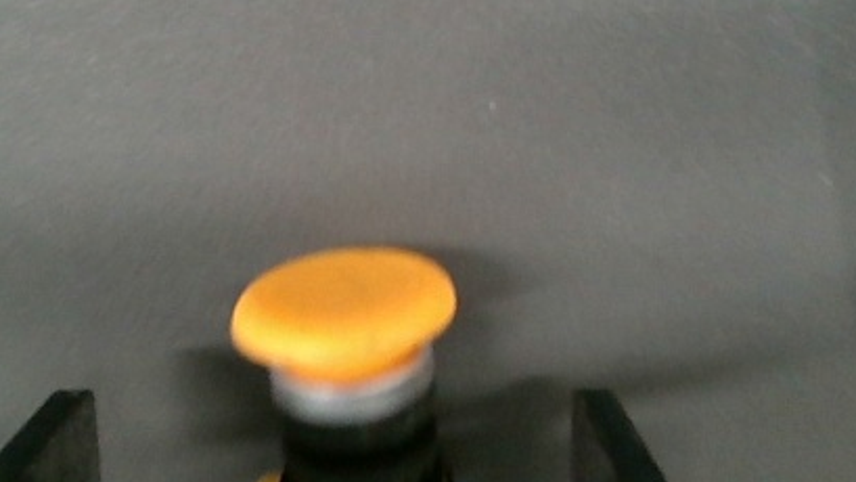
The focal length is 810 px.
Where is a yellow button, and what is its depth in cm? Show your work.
Position in the image: (342, 315)
Endpoints: (233, 317), (453, 317)
Apparent size = 453 - 233 = 220 px
Real size ≈ 4.0 cm
Distance from the camera = focal length · real size / apparent size = 810 · 4.0 / 220 = 14.7 cm
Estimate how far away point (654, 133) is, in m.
0.155
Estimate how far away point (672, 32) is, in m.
0.152
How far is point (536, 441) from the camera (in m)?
0.167
